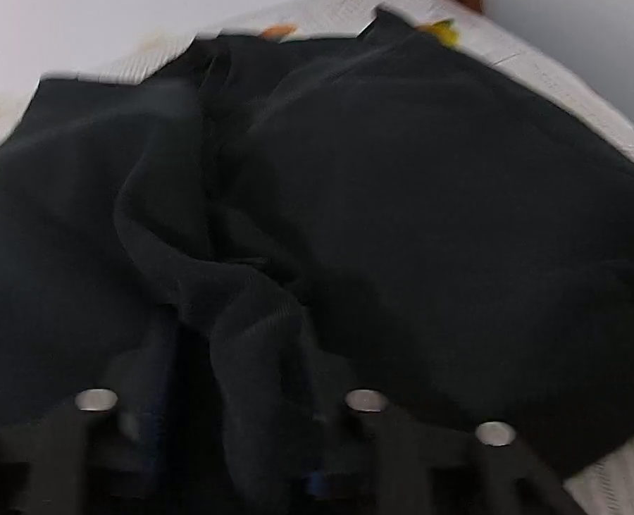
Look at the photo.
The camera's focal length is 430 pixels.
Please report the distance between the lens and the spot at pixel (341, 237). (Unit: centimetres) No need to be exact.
15
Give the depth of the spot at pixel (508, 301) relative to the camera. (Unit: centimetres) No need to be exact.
13
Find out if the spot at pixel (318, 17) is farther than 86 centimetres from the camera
No.
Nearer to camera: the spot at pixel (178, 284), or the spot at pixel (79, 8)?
spot at pixel (178, 284)
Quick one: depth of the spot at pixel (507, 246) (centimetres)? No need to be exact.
14
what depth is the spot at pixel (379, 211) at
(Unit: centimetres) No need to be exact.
16
